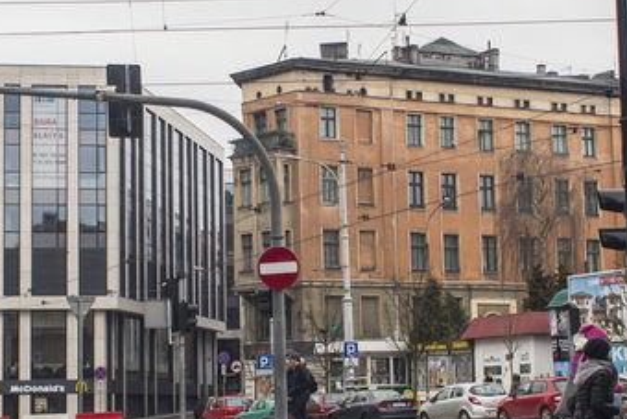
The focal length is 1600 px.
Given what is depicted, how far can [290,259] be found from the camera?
27123mm

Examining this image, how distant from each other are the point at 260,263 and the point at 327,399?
82.5ft

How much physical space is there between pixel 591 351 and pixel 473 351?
62945mm

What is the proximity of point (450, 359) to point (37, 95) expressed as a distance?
52009 mm

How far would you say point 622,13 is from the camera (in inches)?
443

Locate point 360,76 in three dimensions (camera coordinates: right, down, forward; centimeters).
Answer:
(217, -619, 7502)

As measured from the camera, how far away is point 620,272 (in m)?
57.7

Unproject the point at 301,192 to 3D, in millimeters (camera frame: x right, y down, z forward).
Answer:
(-613, -831, 80145)

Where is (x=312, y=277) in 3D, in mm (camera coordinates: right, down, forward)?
(-70, 3396, 80380)

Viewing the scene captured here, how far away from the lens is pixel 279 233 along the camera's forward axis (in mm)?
29084

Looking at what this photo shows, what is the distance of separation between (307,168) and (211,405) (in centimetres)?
1880

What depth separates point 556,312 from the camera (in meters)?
63.4

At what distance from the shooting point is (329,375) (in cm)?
7411

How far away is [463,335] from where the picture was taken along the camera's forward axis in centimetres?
7599

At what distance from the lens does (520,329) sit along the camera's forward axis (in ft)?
235

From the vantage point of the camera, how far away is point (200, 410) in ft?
234
